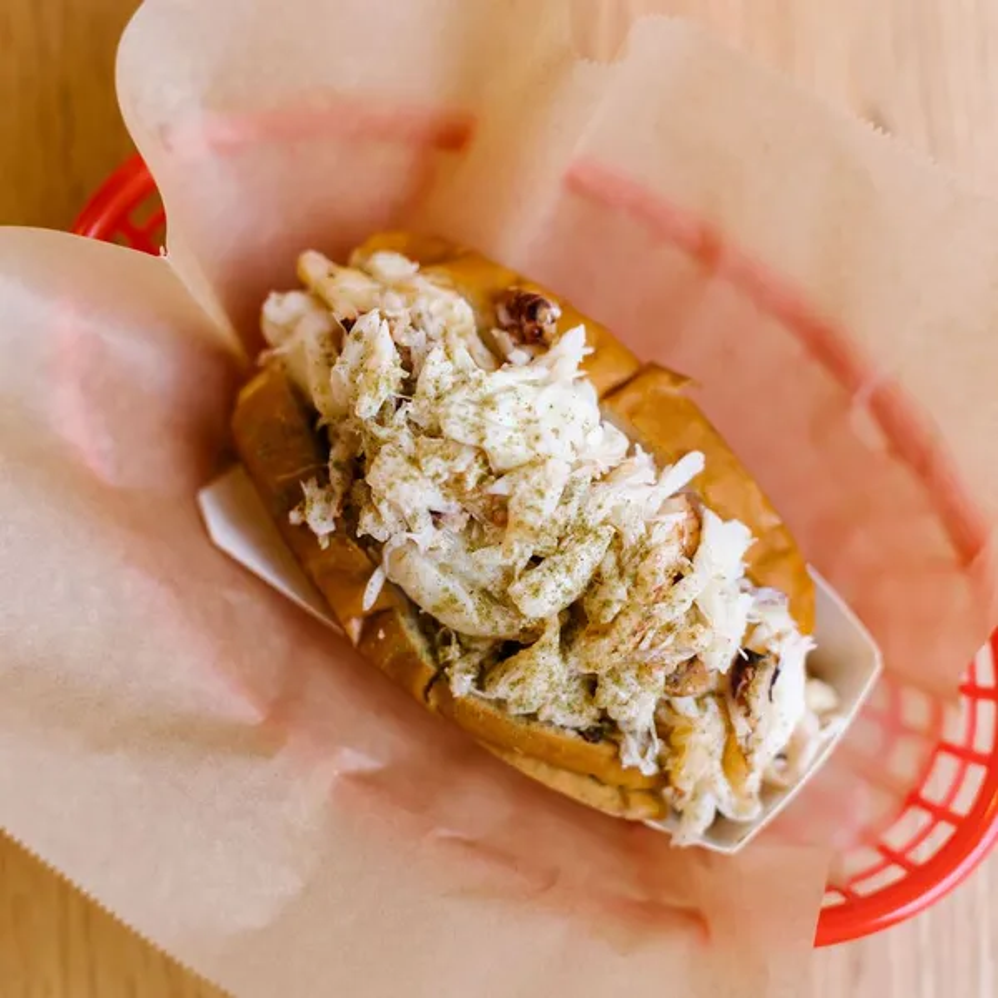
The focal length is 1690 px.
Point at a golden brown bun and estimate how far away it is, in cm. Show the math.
Location: (398, 622)
Edges: (263, 373), (807, 627)
Size in the image = sqrt((807 - 263)^2 + (627 - 373)^2) = 600 px
True size: about 12.7 cm
Distance from the camera = focal length * true size / size in the image = 1690 * 12.7 / 600 = 35.8 cm
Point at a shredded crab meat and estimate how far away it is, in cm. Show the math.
Location: (548, 536)
Edges: (298, 266), (787, 780)
Size in the image = sqrt((787 - 298)^2 + (780 - 266)^2) = 709 px
True size: about 14.3 cm
Distance from the camera = focal length * true size / size in the image = 1690 * 14.3 / 709 = 34.1 cm
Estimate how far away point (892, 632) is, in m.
0.381
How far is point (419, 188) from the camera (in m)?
0.377
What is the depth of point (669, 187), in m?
0.367
